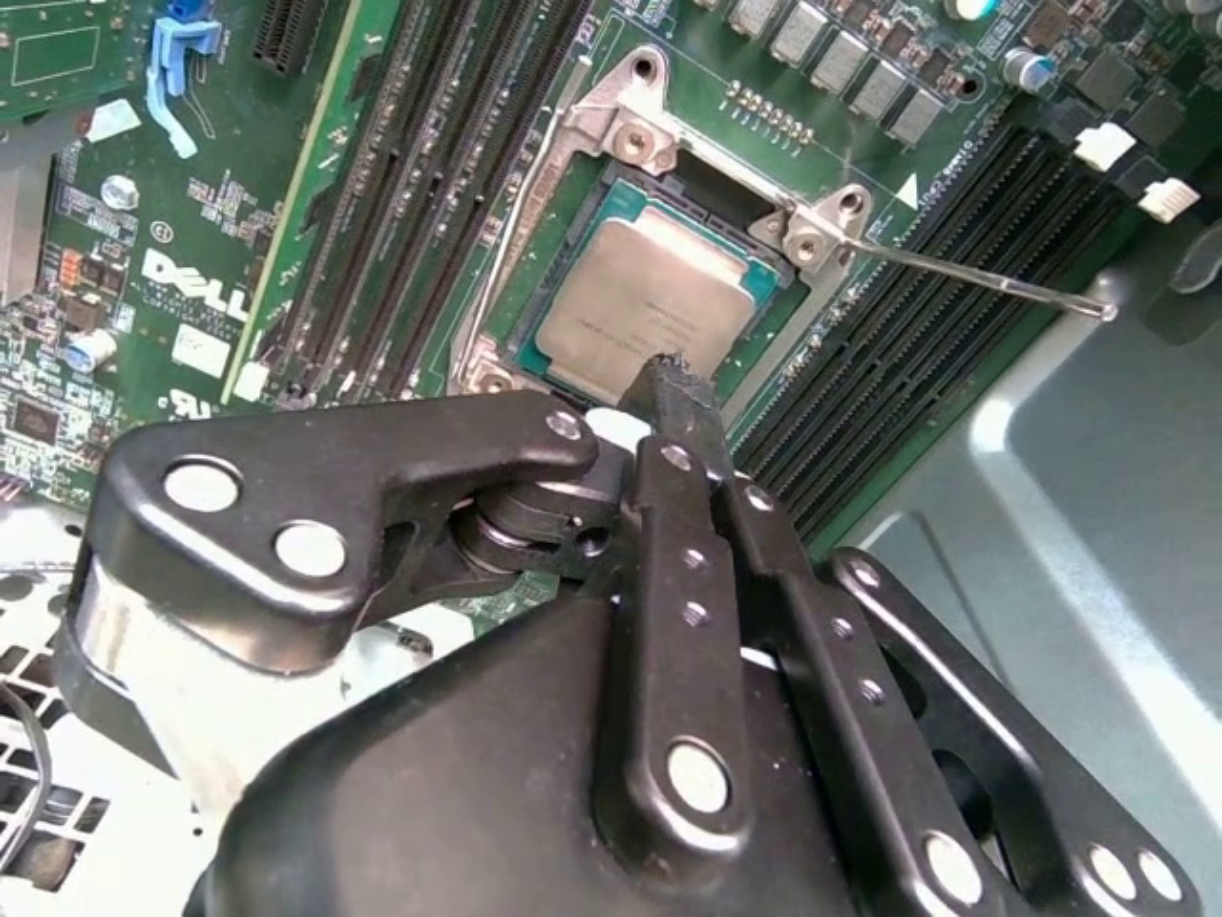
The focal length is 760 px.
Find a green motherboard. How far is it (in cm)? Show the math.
Pixel: (417, 199)
Edges: (41, 275), (1091, 275)
Size in pixels = 1091 − 41 = 1050 px
True size ≈ 25.9 cm
Depth = focal length × true size ÷ size in pixels = 760 × 25.9 ÷ 1050 = 18.7 cm
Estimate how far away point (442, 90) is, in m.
0.159
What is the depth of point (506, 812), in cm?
6.0
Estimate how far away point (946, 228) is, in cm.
17.3
